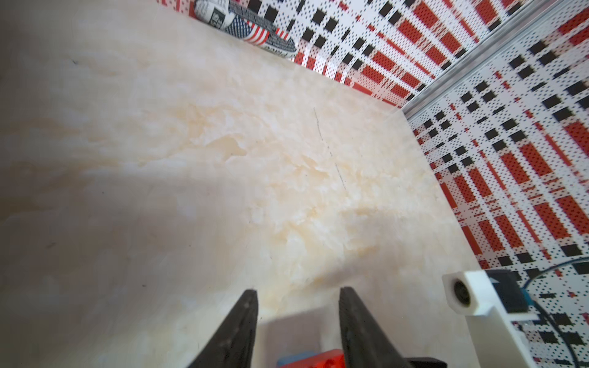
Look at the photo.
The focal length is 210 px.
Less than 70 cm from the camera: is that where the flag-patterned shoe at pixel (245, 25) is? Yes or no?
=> yes
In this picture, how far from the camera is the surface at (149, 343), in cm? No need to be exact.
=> 14 cm
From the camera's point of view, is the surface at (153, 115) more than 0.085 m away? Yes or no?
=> yes
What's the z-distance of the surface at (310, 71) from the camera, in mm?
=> 406 mm
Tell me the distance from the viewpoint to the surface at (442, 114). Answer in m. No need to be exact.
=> 0.57 m
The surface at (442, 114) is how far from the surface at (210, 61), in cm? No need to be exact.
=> 60 cm
